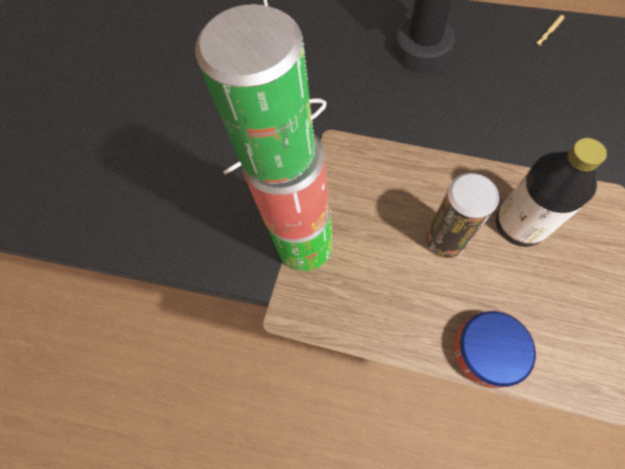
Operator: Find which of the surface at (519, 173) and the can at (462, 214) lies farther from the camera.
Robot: the surface at (519, 173)
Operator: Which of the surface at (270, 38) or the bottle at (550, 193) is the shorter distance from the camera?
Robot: the surface at (270, 38)
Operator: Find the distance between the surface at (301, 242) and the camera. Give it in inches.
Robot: 17.9 in
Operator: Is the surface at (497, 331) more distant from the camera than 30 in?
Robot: no
